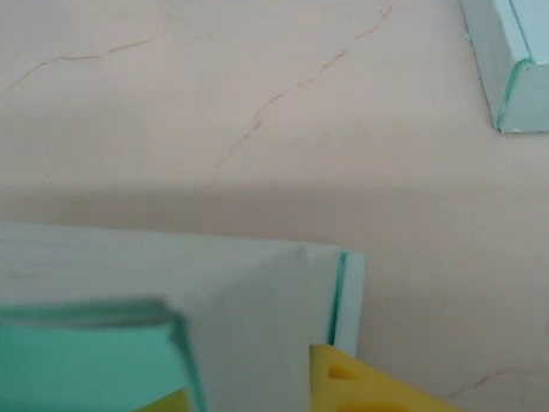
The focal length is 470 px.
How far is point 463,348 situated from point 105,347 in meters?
0.146

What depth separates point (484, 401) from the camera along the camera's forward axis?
0.155 meters

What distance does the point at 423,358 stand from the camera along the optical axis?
0.166 m

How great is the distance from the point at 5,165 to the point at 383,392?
9.93 inches

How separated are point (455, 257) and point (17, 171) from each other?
0.741 feet

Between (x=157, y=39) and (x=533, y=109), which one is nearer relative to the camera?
(x=533, y=109)

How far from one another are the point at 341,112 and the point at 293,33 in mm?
71

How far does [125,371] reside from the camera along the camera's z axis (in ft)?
0.635

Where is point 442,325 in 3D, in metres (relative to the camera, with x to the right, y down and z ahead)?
(0.063, 0.045, 0.171)

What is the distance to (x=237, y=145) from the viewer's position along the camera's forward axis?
0.773 ft

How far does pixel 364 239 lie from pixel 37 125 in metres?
0.198

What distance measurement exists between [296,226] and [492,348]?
0.301 ft

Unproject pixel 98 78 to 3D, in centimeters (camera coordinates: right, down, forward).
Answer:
(-10.5, -7.7, 28.3)

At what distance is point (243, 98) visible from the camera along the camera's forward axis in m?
0.253

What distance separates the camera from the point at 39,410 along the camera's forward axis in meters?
0.190

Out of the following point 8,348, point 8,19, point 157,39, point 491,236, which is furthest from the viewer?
point 8,19

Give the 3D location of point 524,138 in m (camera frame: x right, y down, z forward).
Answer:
(0.115, -0.031, 0.207)

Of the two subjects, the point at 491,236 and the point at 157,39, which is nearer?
the point at 491,236

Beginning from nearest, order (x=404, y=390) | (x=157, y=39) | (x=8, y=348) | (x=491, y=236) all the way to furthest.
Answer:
(x=404, y=390), (x=491, y=236), (x=8, y=348), (x=157, y=39)

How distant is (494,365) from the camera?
0.160 meters

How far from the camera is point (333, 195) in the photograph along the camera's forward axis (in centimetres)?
21.0

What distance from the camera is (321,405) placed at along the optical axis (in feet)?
0.228
